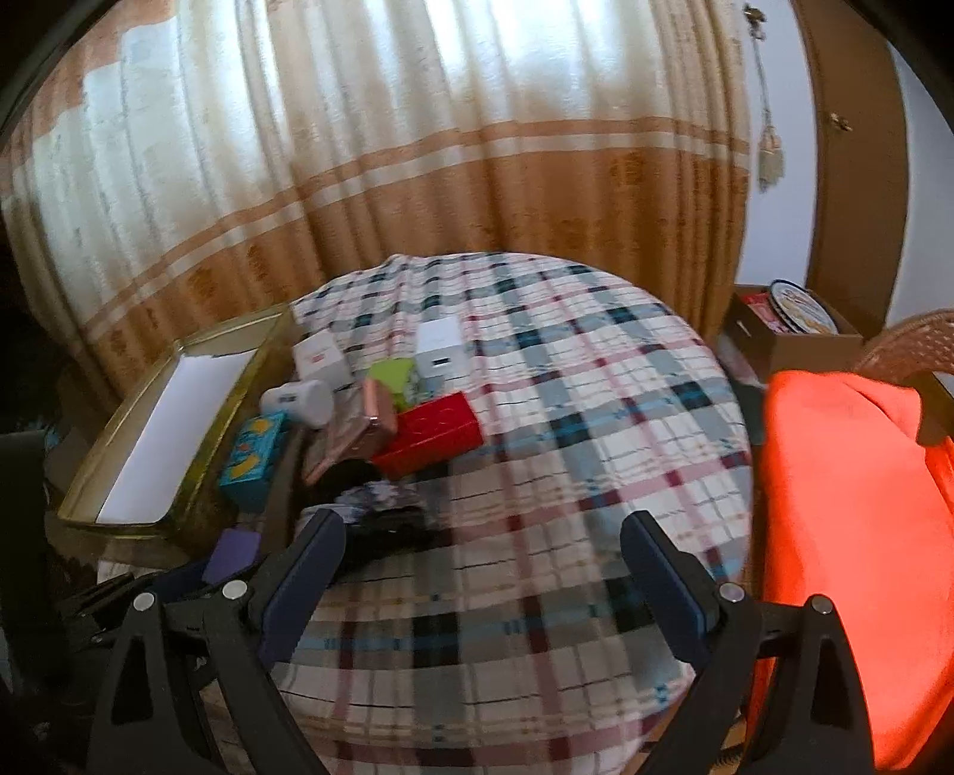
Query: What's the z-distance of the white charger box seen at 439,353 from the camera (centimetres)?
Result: Approximately 26.8 centimetres
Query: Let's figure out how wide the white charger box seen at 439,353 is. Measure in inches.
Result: Approximately 1.4 inches
